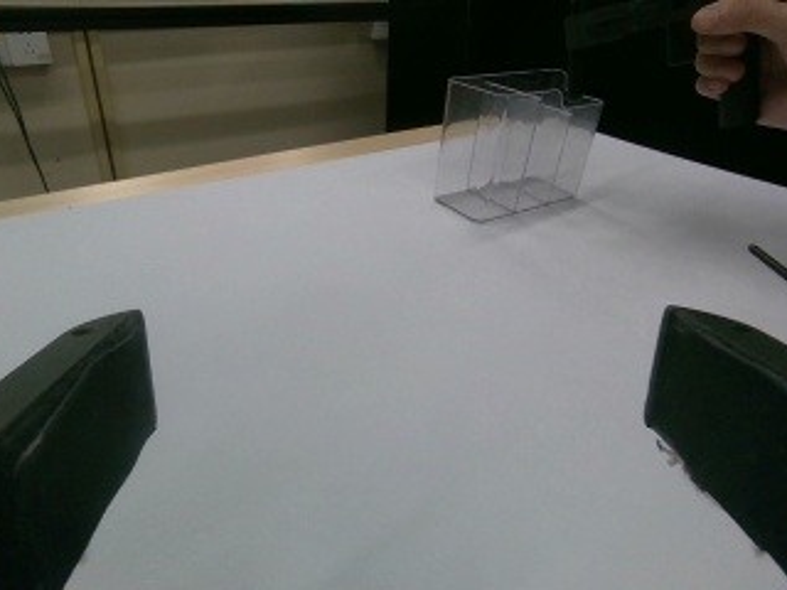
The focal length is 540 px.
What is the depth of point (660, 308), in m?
0.339
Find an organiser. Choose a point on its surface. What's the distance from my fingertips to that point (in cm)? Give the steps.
Where the fingertips would meet: pixel (392, 331), depth ~ 11.4 cm
Organiser: pixel (517, 129), depth ~ 39.6 cm
Ahead = object depth - fingertip depth = 39.6 - 11.4 = 28.2 cm
Right of the fingertips ~ 11.7 cm
Down from the fingertips ~ -13.2 cm
Straight-line distance = sqrt(ahead**2 + right**2 + down**2) = sqrt(28.2**2 + 11.7**2 + (-13.2)**2) = 33.3 cm
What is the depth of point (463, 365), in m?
0.283
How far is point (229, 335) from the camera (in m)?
0.295
